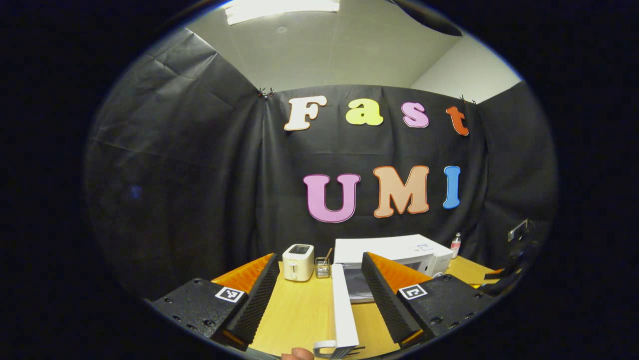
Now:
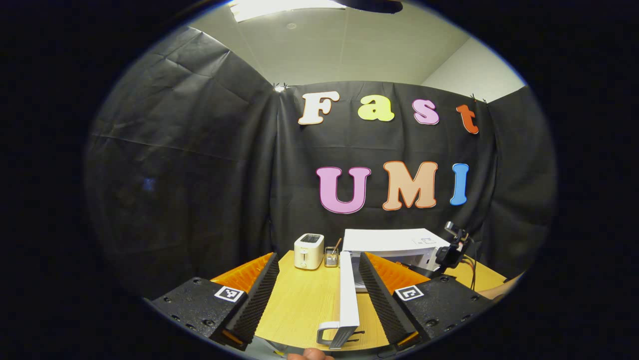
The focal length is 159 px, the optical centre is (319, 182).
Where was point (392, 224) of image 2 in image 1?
[384, 231]
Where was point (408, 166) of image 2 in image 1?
[398, 171]
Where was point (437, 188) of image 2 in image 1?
[429, 192]
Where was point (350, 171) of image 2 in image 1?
[339, 178]
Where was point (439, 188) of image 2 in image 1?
[431, 192]
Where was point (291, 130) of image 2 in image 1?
[276, 137]
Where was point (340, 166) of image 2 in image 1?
[328, 173]
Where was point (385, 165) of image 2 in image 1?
[375, 170]
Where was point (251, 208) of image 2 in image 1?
[236, 218]
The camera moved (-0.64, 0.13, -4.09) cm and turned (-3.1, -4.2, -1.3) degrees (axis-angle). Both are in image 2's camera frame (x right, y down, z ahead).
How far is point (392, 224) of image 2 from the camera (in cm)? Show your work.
In image 1: (384, 231)
Lens distortion: too large to triangulate
Depth ≈ 81.9 cm
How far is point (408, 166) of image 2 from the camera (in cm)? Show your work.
In image 1: (398, 171)
Lens distortion: too large to triangulate
Depth ≈ 80.9 cm
